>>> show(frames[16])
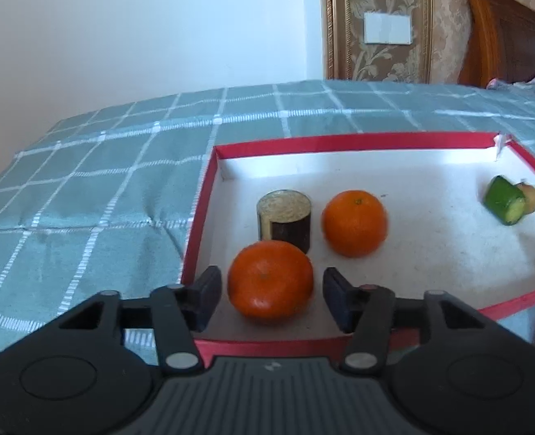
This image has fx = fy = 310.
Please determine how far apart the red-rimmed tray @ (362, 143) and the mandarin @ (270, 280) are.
18.2 cm
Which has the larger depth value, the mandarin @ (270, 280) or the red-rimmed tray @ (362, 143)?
the red-rimmed tray
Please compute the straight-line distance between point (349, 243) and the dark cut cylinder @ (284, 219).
4.1 cm
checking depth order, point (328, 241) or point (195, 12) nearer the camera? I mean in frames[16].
point (328, 241)
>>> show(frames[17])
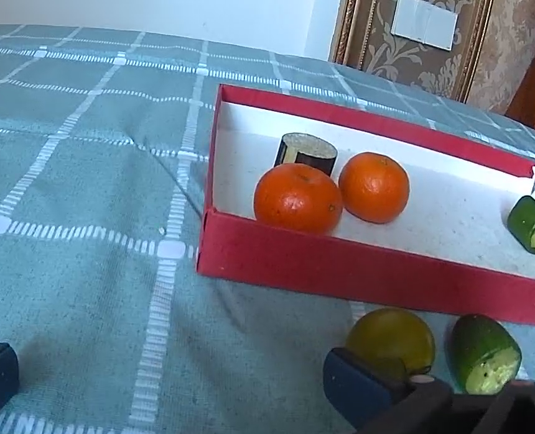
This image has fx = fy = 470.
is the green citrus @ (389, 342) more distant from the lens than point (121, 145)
no
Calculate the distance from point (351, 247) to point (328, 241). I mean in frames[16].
1.5 cm
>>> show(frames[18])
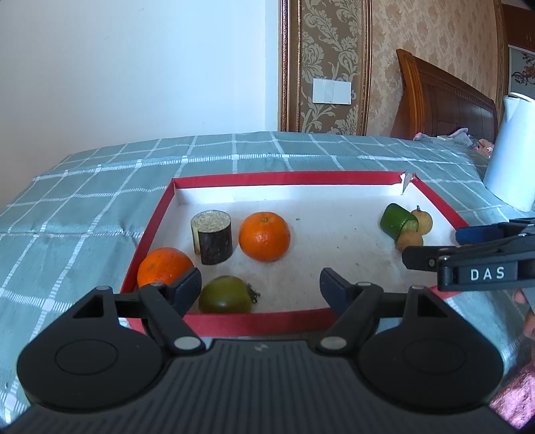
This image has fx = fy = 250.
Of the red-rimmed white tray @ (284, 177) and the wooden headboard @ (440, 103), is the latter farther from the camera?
yes
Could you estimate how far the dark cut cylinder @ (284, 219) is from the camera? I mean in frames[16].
17.7 cm
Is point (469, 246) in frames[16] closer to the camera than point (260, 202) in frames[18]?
yes
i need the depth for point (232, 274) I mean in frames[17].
20.3 cm
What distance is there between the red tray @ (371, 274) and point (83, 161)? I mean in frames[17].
18.0 cm
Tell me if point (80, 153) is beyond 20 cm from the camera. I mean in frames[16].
yes
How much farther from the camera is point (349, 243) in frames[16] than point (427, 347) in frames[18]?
12.9 cm
